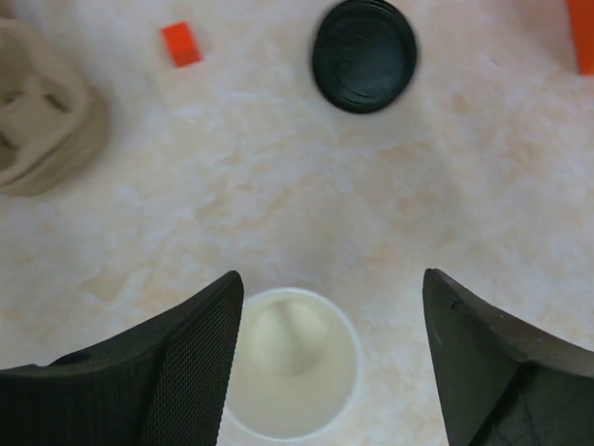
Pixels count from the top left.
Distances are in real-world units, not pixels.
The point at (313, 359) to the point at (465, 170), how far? 21.7 cm
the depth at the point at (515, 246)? 36.5 cm
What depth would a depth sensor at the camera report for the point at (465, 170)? 37.4 cm
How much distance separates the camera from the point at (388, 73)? 36.4 cm
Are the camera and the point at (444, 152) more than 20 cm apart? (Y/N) Y
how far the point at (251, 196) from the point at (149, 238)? 9.2 cm
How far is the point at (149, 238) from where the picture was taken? 36.5 cm
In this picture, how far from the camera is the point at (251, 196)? 37.0 cm
